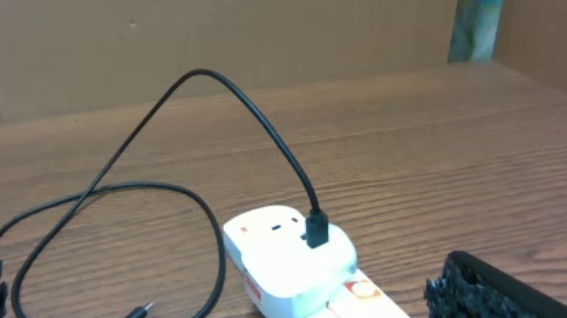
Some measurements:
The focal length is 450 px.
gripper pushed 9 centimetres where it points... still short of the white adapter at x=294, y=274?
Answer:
Yes.
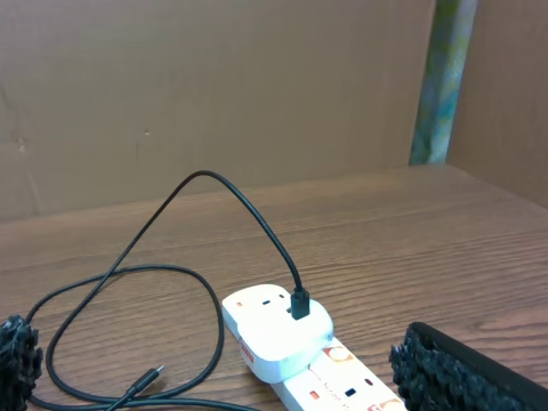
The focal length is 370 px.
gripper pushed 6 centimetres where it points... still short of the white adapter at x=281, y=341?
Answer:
Yes.
